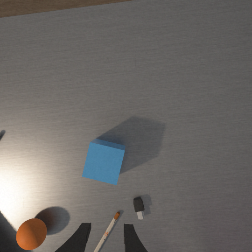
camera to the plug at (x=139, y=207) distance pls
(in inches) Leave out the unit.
14.3

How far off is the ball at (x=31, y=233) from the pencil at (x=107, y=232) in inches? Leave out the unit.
5.0

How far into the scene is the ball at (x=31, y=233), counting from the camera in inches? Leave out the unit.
13.2

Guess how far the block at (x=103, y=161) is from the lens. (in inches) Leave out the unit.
12.5

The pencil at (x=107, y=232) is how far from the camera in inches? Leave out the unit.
14.6

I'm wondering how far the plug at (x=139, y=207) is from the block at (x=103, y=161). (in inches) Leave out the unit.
4.6

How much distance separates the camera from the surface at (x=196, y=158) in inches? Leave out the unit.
14.6

